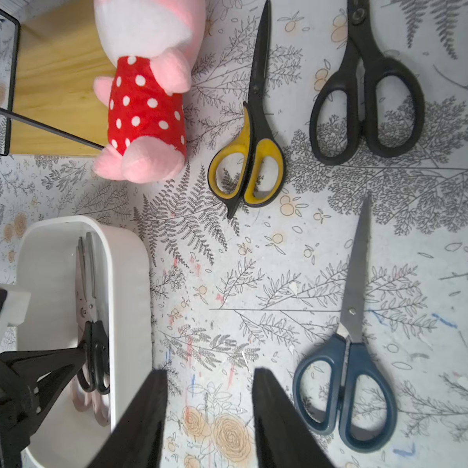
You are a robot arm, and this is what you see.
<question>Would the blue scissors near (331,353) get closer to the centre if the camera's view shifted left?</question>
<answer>No.</answer>
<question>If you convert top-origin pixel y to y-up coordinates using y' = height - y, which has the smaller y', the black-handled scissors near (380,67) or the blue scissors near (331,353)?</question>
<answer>The blue scissors.</answer>
